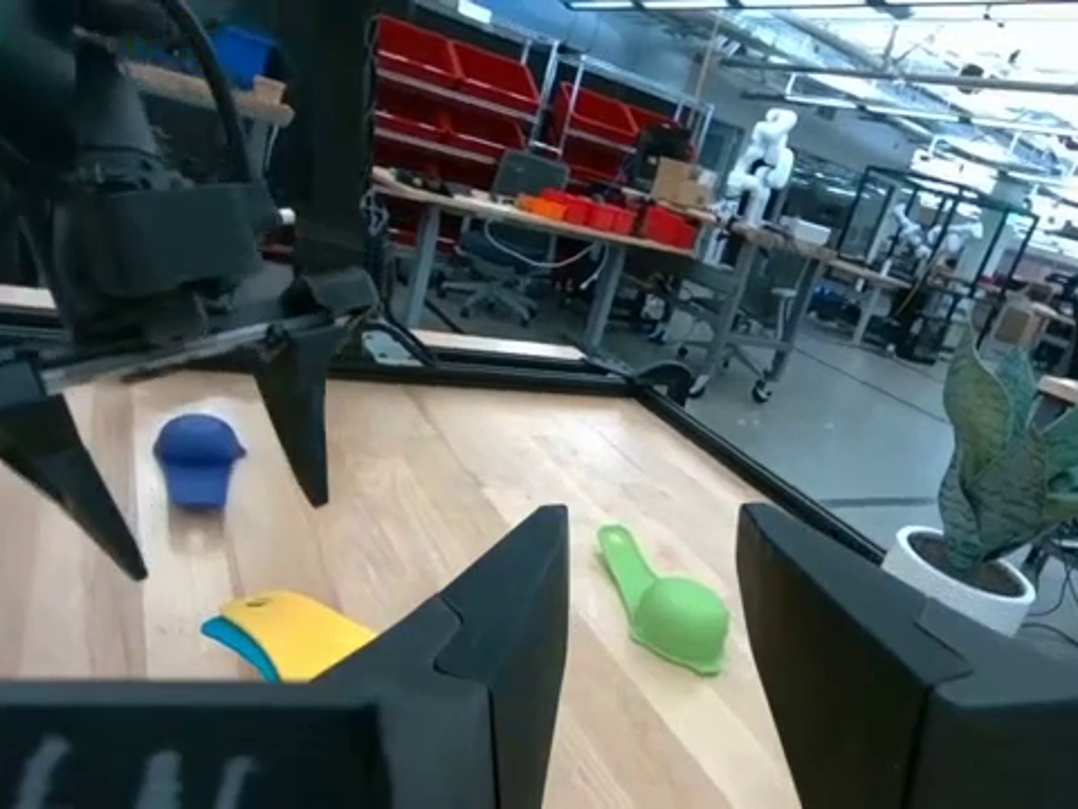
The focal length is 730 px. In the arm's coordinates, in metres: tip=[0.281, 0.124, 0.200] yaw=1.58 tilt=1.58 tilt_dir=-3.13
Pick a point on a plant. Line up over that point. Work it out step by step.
Plant: at (1018, 484)
Spot straight below the gripper: below the picture
Offset right in the picture ≈ 0.288 m
Offset up in the picture ≈ 0.315 m
Picture right, in the arm's axes = (cos(yaw), sin(yaw)) = (cos(1.58), sin(1.58)) = (-0.009, 1.000)
Picture up, in the arm's axes = (-sin(yaw), cos(yaw)) = (-1.000, -0.009)
Move = offset right × picture right + offset up × picture up = 0.288 × (-0.009, 1.000) + 0.315 × (-1.000, -0.009) = (-0.318, 0.285) m
New position = tip + move = (0.281, 0.124) + (-0.318, 0.285) = (-0.037, 0.409) m
Length of the move = √((-0.318)² + 0.285²) = 0.427 m
Already lined up (within 0.02 m)? 0.427 ≥ 0.02, so no
